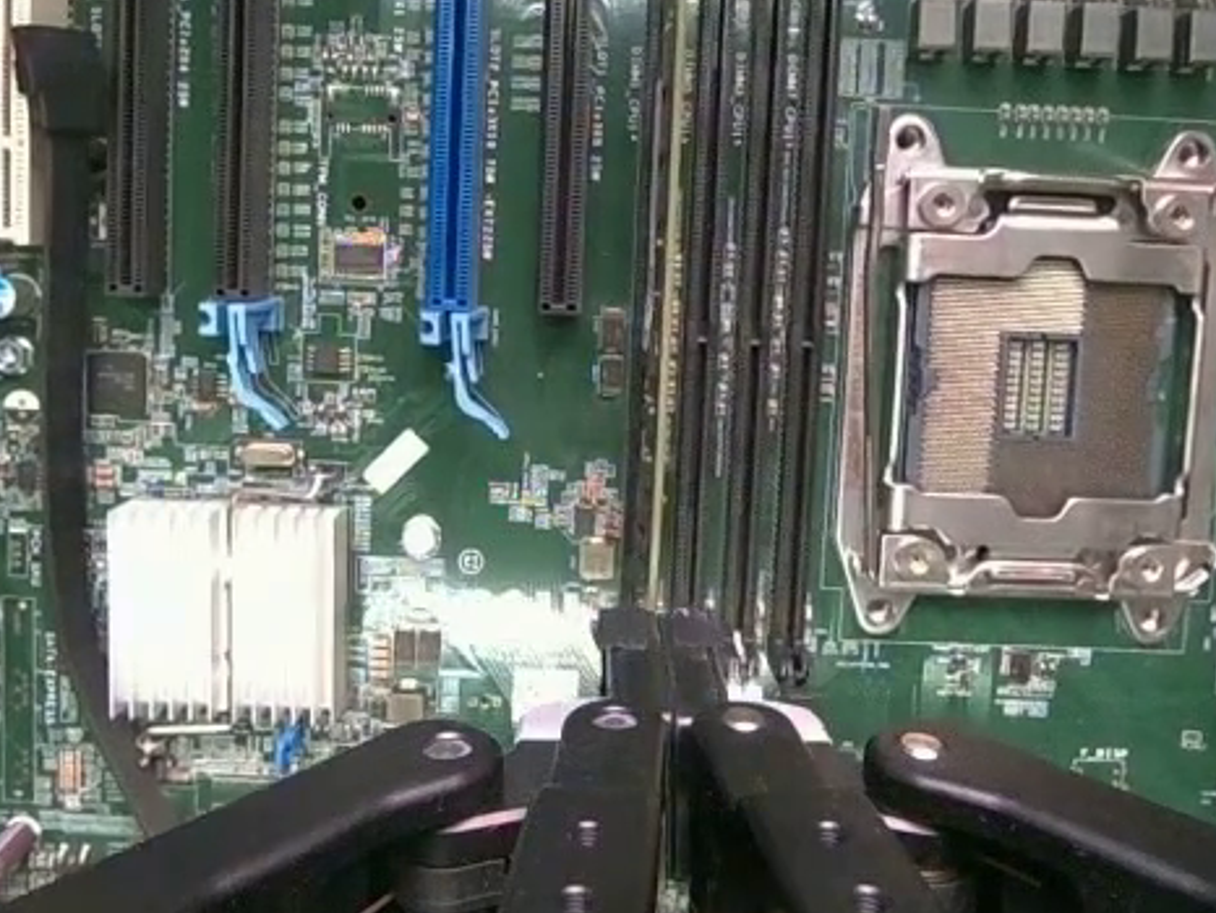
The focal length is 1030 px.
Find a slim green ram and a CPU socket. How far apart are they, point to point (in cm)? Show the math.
Slim green ram: pixel (674, 288), depth: about 20.2 cm
CPU socket: pixel (1047, 361), depth: about 20.4 cm
Offset in the image plane: about 7.6 cm
Depth offset = 20.4 - 20.2 = 0.2 cm
Total distance = sqrt(offset in the image plane^2 + depth offset^2) = sqrt(7.6^2 + 0.2^2) = 7.6 cm
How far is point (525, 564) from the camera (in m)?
0.207
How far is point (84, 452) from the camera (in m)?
0.203
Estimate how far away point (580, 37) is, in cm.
19.7
